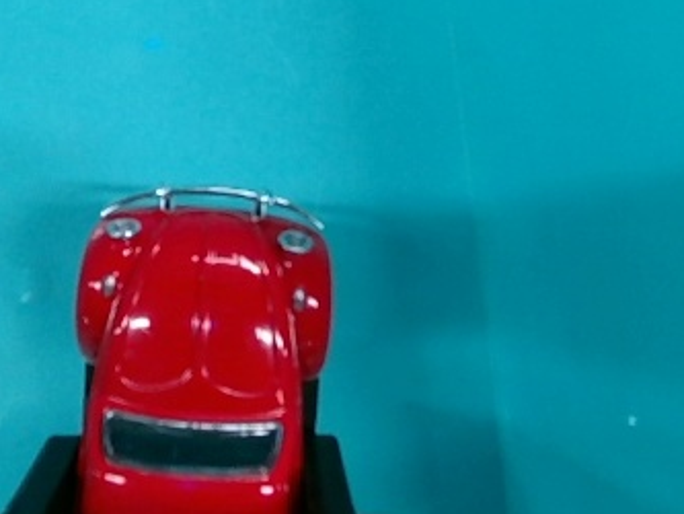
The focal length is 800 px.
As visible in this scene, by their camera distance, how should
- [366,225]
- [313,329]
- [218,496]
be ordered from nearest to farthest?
1. [218,496]
2. [313,329]
3. [366,225]

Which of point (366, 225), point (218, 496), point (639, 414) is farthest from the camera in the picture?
point (366, 225)

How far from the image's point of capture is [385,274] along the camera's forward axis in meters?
0.210

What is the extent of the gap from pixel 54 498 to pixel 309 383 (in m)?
0.050

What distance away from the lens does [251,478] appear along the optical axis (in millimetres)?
126

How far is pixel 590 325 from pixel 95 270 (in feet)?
0.354

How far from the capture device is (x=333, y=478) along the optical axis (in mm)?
144

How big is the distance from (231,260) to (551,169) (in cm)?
7.8

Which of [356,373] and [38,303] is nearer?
[38,303]

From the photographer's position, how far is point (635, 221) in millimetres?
161

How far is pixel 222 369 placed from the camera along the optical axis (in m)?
0.132

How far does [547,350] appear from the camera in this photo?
20.2 cm

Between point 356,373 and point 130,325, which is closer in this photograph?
point 130,325

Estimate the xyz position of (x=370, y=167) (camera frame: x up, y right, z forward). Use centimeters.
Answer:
(2.3, 0.7, 20.1)

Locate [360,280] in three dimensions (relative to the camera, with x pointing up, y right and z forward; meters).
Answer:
(-0.006, 0.004, 0.209)

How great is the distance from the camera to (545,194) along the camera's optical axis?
18.4cm

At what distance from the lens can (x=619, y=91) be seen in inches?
6.06

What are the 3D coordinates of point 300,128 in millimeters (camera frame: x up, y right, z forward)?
(32, -10, 194)

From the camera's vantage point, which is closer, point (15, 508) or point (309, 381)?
point (15, 508)

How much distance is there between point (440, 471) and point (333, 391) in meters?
0.041

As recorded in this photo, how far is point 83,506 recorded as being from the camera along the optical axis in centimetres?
12.5

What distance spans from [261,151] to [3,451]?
0.103 metres

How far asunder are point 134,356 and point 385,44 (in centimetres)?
10.2
